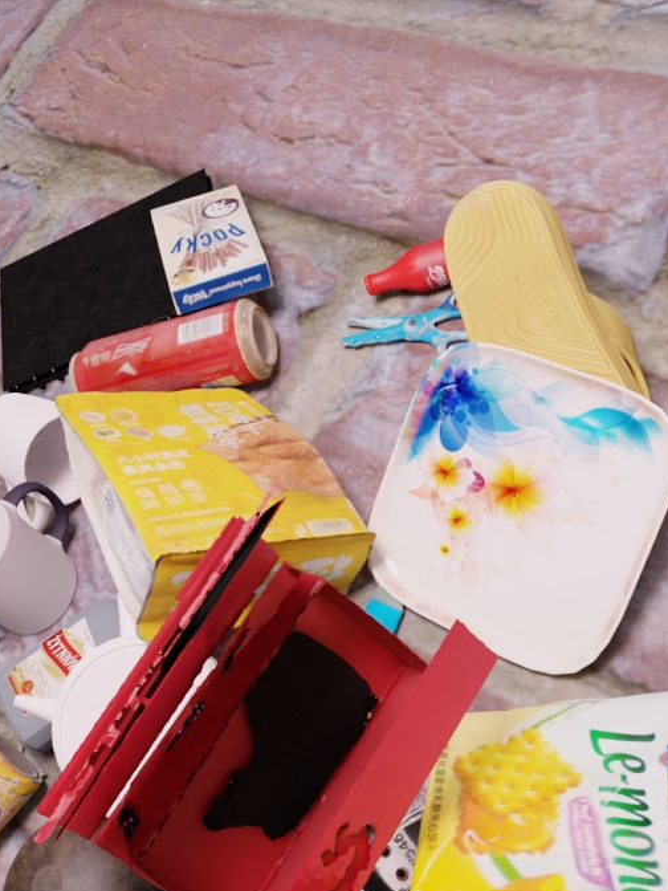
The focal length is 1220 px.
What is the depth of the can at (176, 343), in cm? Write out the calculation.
Edges: (73, 389), (275, 331)
Physical size: about 17.4 cm
Size in pixels = sqrt((275 - 73)^2 + (389 - 331)^2) = 210 px
Depth = focal length * physical size / size in pixels = 1220 * 17.4 / 210 = 101.1 cm
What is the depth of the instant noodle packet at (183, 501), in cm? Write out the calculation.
Edges: (95, 537), (335, 476)
Physical size: about 17.9 cm
Size in pixels = sqrt((335 - 95)^2 + (537 - 476)^2) = 248 px
Depth = focal length * physical size / size in pixels = 1220 * 17.9 / 248 = 88.1 cm
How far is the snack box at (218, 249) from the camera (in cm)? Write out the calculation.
Edges: (192, 197), (224, 302)
Physical size: about 9.3 cm
Size in pixels = sqrt((224 - 192)^2 + (302 - 197)^2) = 110 px
Depth = focal length * physical size / size in pixels = 1220 * 9.3 / 110 = 103.1 cm
